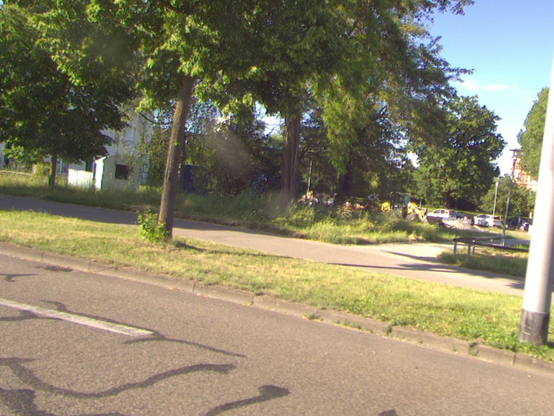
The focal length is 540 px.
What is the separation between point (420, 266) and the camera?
13.8 m

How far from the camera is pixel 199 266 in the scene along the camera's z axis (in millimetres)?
9459

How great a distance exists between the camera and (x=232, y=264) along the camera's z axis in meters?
10.2

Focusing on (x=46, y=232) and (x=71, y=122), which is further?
(x=71, y=122)

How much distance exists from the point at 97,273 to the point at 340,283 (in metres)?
3.88

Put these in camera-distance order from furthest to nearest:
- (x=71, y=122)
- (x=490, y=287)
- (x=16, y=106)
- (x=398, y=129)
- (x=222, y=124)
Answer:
(x=222, y=124)
(x=398, y=129)
(x=71, y=122)
(x=16, y=106)
(x=490, y=287)

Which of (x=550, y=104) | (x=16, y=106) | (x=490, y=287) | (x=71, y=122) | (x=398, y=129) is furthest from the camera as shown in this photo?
(x=398, y=129)

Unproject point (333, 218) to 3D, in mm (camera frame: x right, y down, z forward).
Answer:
(2230, 376, 21038)

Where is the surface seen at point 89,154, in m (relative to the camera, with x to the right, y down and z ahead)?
(-7.28, -2.00, 22.52)

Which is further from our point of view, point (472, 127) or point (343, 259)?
point (472, 127)

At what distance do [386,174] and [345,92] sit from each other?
9.90 metres

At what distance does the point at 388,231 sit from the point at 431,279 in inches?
381

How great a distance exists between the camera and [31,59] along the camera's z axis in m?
21.2

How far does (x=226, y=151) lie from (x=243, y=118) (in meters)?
19.5

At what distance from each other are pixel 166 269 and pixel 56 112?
16371mm

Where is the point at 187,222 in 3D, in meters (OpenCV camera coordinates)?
(-2.76, 0.45, 17.65)

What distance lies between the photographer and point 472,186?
227 feet

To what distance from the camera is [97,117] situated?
74.3 ft

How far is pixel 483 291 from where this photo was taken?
1098cm

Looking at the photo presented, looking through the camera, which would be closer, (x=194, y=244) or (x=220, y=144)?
(x=194, y=244)

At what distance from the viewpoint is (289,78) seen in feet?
33.2

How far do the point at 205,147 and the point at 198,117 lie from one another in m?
1.37

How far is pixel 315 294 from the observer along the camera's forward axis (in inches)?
308
